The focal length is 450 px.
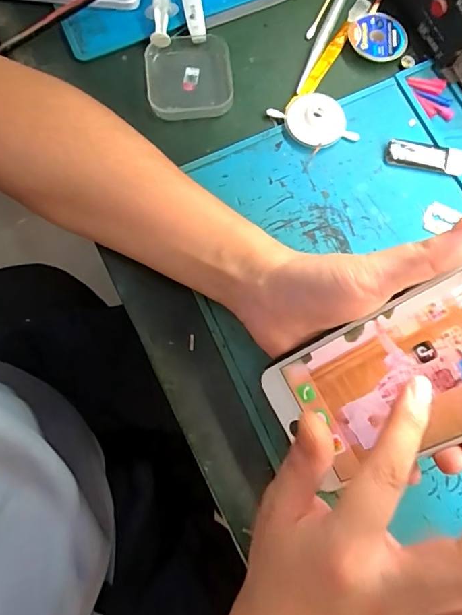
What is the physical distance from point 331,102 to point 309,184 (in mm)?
66

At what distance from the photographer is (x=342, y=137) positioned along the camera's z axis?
31.0 cm

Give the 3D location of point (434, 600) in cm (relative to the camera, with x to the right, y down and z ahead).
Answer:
(8.2, 11.3, 19.1)

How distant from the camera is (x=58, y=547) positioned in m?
0.365

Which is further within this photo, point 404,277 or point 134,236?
point 134,236

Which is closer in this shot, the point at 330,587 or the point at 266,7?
the point at 330,587

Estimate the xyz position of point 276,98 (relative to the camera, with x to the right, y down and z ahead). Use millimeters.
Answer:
(35, -162, 317)

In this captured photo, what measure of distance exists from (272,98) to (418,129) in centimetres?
11.4

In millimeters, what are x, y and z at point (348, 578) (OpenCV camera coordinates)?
(51, 110, 203)

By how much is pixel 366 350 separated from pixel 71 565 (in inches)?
11.34

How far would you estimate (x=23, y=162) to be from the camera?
0.852 feet

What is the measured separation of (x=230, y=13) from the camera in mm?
326

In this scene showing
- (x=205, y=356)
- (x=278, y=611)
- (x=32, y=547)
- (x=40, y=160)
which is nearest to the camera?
(x=278, y=611)

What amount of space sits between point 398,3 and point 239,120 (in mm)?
158

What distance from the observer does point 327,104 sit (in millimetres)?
307

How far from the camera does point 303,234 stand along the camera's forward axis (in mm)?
310

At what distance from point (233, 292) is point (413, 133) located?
186 mm

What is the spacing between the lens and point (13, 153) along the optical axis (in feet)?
0.844

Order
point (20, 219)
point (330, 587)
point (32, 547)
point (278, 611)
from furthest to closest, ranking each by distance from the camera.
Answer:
point (20, 219) → point (32, 547) → point (278, 611) → point (330, 587)

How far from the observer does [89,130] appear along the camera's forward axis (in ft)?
0.850

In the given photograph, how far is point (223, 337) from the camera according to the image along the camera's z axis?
1.003ft

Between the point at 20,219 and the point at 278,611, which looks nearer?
the point at 278,611

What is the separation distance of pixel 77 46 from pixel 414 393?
13.27 inches
